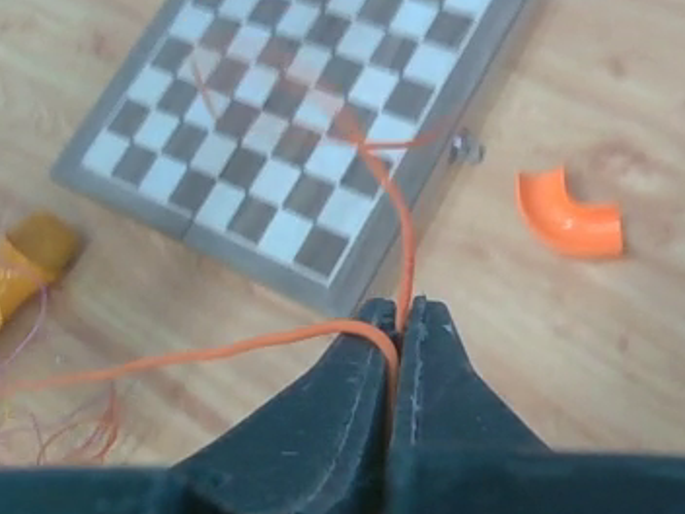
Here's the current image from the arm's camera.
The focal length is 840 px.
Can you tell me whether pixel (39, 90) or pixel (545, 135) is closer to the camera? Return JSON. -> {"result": "pixel (545, 135)"}
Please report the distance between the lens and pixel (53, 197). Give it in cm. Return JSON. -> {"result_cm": 69.3}
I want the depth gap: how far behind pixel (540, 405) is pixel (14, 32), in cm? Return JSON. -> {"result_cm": 28.1}
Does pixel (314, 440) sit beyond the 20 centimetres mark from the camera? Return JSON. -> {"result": false}
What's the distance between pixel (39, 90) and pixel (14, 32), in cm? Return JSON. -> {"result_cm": 8.1}
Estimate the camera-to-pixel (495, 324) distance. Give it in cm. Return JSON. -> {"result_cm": 52.9}
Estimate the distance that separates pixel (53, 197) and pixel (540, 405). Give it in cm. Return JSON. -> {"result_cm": 42.2}
